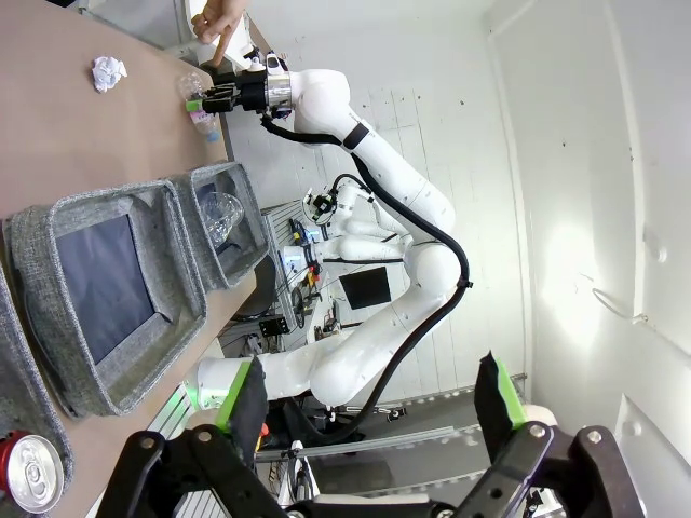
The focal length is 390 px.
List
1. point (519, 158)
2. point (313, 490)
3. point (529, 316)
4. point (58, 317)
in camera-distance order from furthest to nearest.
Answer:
point (529, 316) > point (519, 158) > point (313, 490) > point (58, 317)

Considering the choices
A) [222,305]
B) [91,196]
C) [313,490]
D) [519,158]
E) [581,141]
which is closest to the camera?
[91,196]

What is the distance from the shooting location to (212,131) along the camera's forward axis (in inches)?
33.07

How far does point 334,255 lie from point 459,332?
2156mm

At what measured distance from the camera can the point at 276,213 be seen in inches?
82.75

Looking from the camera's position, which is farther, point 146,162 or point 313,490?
point 313,490

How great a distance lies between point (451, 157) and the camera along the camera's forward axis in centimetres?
325.4

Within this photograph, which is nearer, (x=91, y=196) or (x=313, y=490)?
(x=91, y=196)

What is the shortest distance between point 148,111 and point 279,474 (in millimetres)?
1059

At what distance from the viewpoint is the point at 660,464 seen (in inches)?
60.42

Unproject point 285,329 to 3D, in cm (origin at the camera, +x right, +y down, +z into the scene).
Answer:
(-32.7, 33.5, 201.4)

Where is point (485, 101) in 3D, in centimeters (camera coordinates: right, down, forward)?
(120.3, -143.6, 310.3)

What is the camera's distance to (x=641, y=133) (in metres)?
1.493

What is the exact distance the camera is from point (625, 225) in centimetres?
180.1

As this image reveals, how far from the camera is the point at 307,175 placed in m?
3.396

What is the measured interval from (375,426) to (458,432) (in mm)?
845

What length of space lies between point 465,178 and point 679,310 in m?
2.193

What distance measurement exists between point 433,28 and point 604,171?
1.995 metres

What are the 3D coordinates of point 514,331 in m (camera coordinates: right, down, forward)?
(1.641, 0.656, 3.610)

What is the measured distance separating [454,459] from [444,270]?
2982mm

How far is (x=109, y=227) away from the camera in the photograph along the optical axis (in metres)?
0.460

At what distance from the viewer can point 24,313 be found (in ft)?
0.937

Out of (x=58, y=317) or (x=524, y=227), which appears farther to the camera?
(x=524, y=227)
